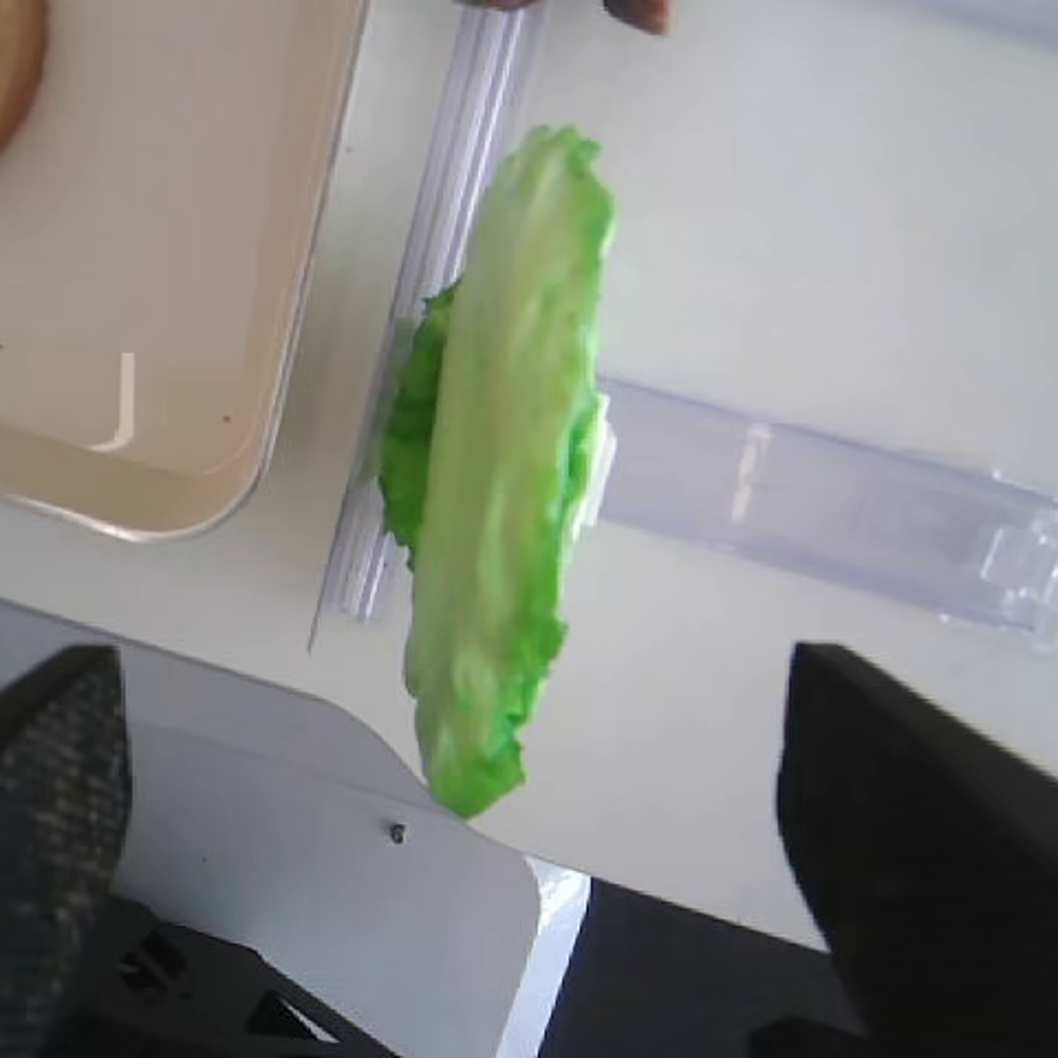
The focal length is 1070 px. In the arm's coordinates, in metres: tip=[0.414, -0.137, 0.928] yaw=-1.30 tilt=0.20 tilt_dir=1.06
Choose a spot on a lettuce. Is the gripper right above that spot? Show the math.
Lettuce: at (490, 428)
Where the gripper would land: (480, 626)
Error right in the image ≈ 0.000 m
Error up in the image ≈ 0.025 m
Image right, in the arm's axes = (cos(yaw), sin(yaw)) = (cos(-1.30), sin(-1.30)) = (0.267, -0.964)
Image up, in the arm's axes = (-sin(yaw), cos(yaw)) = (0.964, 0.267)
Move = error right * image right + error up * image up = 0.000 * (0.267, -0.964) + 0.025 * (0.964, 0.267) = (0.024, 0.007) m
Goal = tip + move = (0.414, -0.137) + (0.024, 0.007) = (0.438, -0.130) m
Length of the move = sqrt(0.024^2 + 0.007^2) = 0.025 m
Lined up (within 0.02 m)? 0.025 >= 0.02, so no
